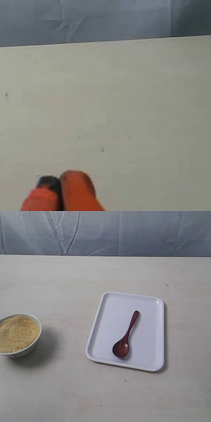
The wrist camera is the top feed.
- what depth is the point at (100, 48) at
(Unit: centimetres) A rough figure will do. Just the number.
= 66
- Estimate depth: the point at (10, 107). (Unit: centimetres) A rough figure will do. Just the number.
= 50
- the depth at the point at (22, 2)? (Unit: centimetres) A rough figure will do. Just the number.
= 74
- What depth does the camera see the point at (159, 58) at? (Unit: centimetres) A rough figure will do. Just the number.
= 63
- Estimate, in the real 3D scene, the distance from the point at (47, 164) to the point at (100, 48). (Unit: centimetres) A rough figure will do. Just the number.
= 32
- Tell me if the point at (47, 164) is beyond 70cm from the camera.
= No
